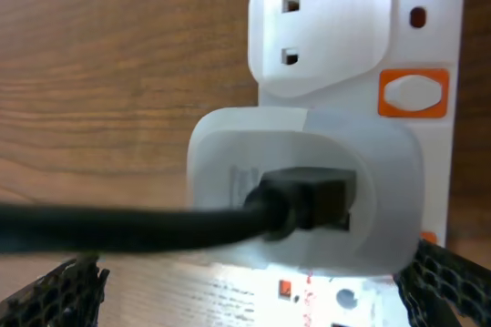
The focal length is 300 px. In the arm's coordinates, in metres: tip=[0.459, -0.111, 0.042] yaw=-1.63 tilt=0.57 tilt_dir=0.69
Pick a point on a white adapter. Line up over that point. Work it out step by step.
White adapter: pixel (250, 141)
Where the gripper would land: (276, 233)
Offset right in the picture ≈ 0.010 m, ignoring height (the point only appears left of the landing spot because of the viewpoint)
Offset up in the picture ≈ 0.041 m
Picture right, in the arm's axes = (cos(yaw), sin(yaw)) = (cos(-1.63), sin(-1.63)) = (-0.059, -0.998)
Picture up, in the arm's axes = (-sin(yaw), cos(yaw)) = (0.998, -0.059)
Move = offset right * picture right + offset up * picture up = 0.010 * (-0.059, -0.998) + 0.041 * (0.998, -0.059) = (0.040, -0.012) m
Goal = tip + move = (0.459, -0.111) + (0.040, -0.012) = (0.499, -0.123) m
Length of the move = sqrt(0.040^2 + (-0.012)^2) = 0.042 m
Lined up to begin with (within 0.02 m)? 0.042 >= 0.02, so no
